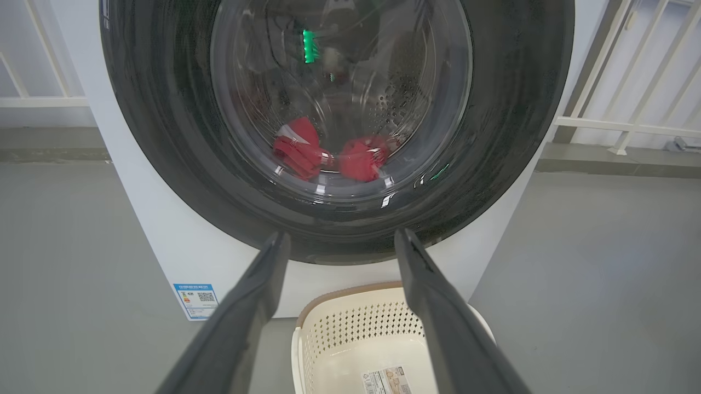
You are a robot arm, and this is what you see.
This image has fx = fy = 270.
Checking: how far is the spot at pixel <114, 271> from my camera right now? Use millimetres. Around 581 mm
Is the spot at pixel <238, 243> more than 650 mm from where the picture was taken? Reply YES or NO. NO
Next: the spot at pixel <74, 103> or the spot at pixel <301, 278>, which is closer to the camera? The spot at pixel <301, 278>
Q: distance between the spot at pixel <238, 243> and the spot at pixel <454, 241>? Use millimetres. Around 335 mm
Check whether the distance from the camera to the spot at pixel <367, 59> exceeds 200 mm. Reply YES or NO. YES
How much extra distance from the camera does the spot at pixel <168, 310> have compared with the spot at pixel <454, 241>? Use millimetres. Around 78 mm
Taking depth into account, what's the distance between the spot at pixel <74, 103> and the spot at pixel <114, 271>? Use millimetres. Around 745 mm
how far away is the spot at pixel <168, 310> from the spot at pixel <301, 278>
Use millimetres. Around 294 mm
